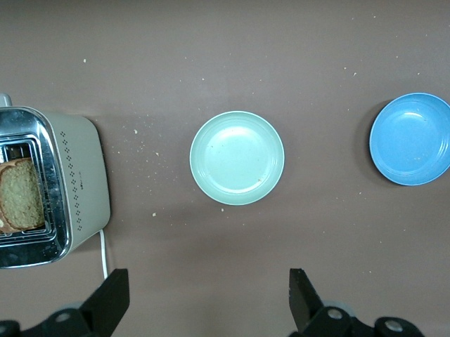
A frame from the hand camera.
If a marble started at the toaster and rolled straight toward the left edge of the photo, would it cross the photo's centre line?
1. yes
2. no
2
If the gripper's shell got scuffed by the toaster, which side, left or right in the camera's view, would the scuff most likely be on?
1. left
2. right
1
